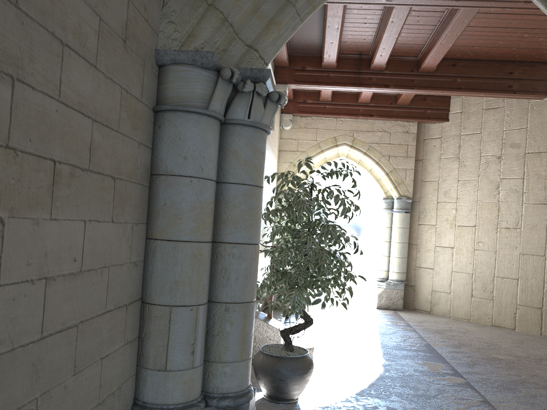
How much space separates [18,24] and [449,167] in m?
6.97

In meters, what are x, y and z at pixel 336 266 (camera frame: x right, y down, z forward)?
(0.42, 0.27, 3.17)

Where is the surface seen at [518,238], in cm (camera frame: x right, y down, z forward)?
(328, 15, 632)

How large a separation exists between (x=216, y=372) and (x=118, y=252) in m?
0.65

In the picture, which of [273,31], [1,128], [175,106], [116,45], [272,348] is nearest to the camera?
[1,128]

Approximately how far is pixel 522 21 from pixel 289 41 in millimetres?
2419

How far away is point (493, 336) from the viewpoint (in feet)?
19.0

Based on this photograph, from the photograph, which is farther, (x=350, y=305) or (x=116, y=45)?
(x=350, y=305)

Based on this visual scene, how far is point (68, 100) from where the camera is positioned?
113 cm

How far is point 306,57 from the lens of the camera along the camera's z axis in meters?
5.87

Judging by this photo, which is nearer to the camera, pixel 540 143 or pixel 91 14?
pixel 91 14

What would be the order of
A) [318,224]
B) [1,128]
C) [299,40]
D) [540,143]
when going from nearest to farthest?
1. [1,128]
2. [318,224]
3. [299,40]
4. [540,143]

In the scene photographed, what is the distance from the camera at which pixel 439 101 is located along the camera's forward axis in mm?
7186

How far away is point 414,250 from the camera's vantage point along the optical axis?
24.6 ft

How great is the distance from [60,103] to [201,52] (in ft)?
2.33

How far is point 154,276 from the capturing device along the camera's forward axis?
169 centimetres

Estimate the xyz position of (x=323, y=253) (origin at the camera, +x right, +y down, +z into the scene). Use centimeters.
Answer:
(31, 17, 292)

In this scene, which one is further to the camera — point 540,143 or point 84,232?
point 540,143

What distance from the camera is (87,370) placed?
1.34m

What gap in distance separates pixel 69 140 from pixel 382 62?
5007mm

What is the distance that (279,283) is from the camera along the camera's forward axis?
3099mm

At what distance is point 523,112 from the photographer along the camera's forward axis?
636cm

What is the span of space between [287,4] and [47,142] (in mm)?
1181
